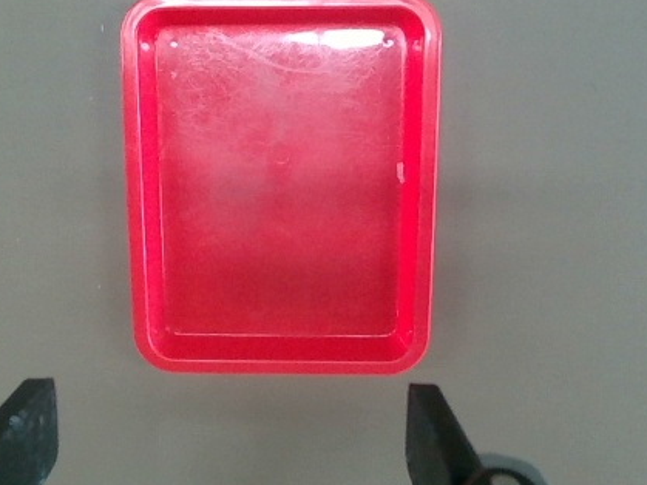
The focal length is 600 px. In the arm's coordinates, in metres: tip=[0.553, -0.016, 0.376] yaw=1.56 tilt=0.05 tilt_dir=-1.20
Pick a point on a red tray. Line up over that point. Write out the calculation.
Red tray: pixel (281, 110)
Where the gripper would land: (279, 188)
Offset right in the image ≈ 0.003 m
Offset up in the image ≈ 0.070 m
Image right, in the arm's axes = (cos(yaw), sin(yaw)) = (cos(1.56), sin(1.56)) = (0.011, 1.000)
Image up, in the arm's axes = (-sin(yaw), cos(yaw)) = (-1.000, 0.011)
Move = offset right × image right + offset up × image up = 0.003 × (0.011, 1.000) + 0.070 × (-1.000, 0.011) = (-0.070, 0.004) m
New position = tip + move = (0.553, -0.016) + (-0.070, 0.004) = (0.483, -0.012) m
Length of the move = √((-0.070)² + 0.004²) = 0.070 m
Lined up before the move (within 0.02 m)? 0.070 ≥ 0.02, so no
